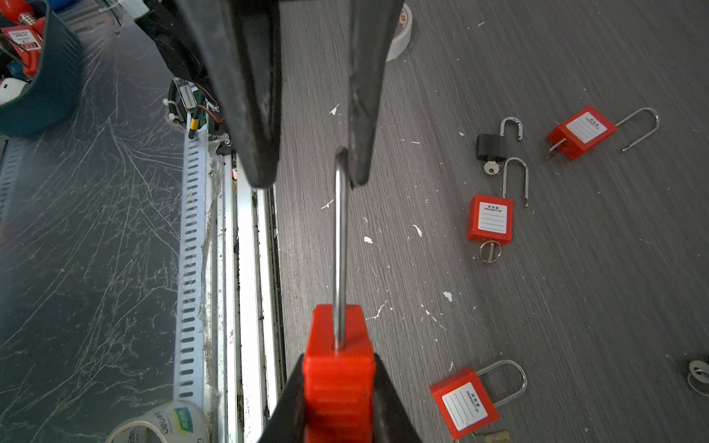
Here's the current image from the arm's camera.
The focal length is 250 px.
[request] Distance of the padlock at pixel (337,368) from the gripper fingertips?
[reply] roughly 2.7 centimeters
